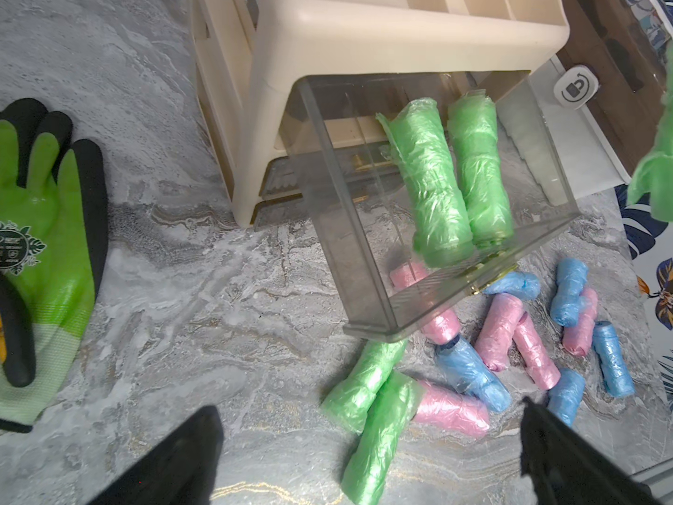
If the end effector wanted to touch the open drawer at pixel x=330, y=185, how should it shift along each of its own axes? I need it in cm. Leave out the unit. Positive means right and down and forward.
Answer: [-2.1, -4.4, 8.8]
